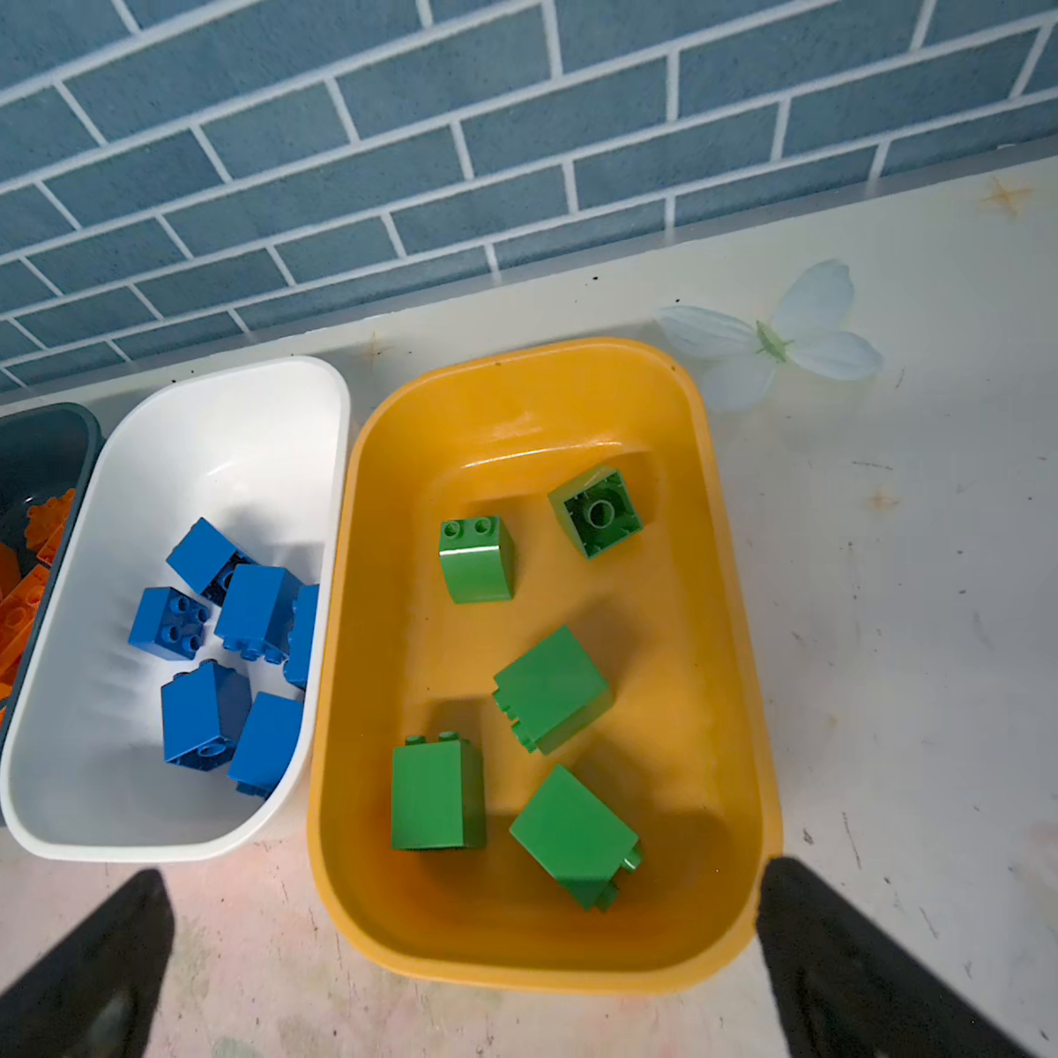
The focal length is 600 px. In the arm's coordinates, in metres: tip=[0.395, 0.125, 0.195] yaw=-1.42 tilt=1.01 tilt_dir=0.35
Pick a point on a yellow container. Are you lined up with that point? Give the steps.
Yellow container: pixel (487, 431)
Spot straight below the gripper: (578, 902)
Error right in the picture ≈ -0.027 m
Error up in the picture ≈ 0.215 m
Picture right, in the arm's axes = (cos(yaw), sin(yaw)) = (cos(-1.42), sin(-1.42)) = (0.150, -0.989)
Picture up, in the arm's axes = (-sin(yaw), cos(yaw)) = (0.989, 0.150)
Move = error right · picture right + error up · picture up = -0.027 · (0.150, -0.989) + 0.215 · (0.989, 0.150) = (0.209, 0.059) m
Goal = tip + move = (0.395, 0.125) + (0.209, 0.059) = (0.604, 0.184) m
Distance to move = √(0.209² + 0.059²) = 0.217 m
Lined up (within 0.02 m)? 0.217 ≥ 0.02, so no
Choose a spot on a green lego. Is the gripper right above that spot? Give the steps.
Green lego: pixel (569, 831)
Spot straight below the gripper: (578, 902)
Error right in the picture ≈ -0.001 m
Error up in the picture ≈ 0.022 m
Picture right, in the arm's axes = (cos(yaw), sin(yaw)) = (cos(-1.42), sin(-1.42)) = (0.150, -0.989)
Picture up, in the arm's axes = (-sin(yaw), cos(yaw)) = (0.989, 0.150)
Move = error right · picture right + error up · picture up = -0.001 · (0.150, -0.989) + 0.022 · (0.989, 0.150) = (0.022, 0.004) m
Goal = tip + move = (0.395, 0.125) + (0.022, 0.004) = (0.417, 0.129) m
Distance to move = √(0.022² + 0.004²) = 0.022 m
Lined up (within 0.02 m)? 0.022 ≥ 0.02, so no
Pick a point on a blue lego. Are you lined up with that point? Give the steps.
Blue lego: pixel (264, 755)
Spot straight below the gripper: (578, 902)
Error right in the picture ≈ -0.140 m
Error up in the picture ≈ 0.058 m
Picture right, in the arm's axes = (cos(yaw), sin(yaw)) = (cos(-1.42), sin(-1.42)) = (0.150, -0.989)
Picture up, in the arm's axes = (-sin(yaw), cos(yaw)) = (0.989, 0.150)
Move = error right · picture right + error up · picture up = -0.140 · (0.150, -0.989) + 0.058 · (0.989, 0.150) = (0.036, 0.147) m
Goal = tip + move = (0.395, 0.125) + (0.036, 0.147) = (0.431, 0.272) m
Distance to move = √(0.036² + 0.147²) = 0.151 m
Lined up (within 0.02 m)? 0.151 ≥ 0.02, so no
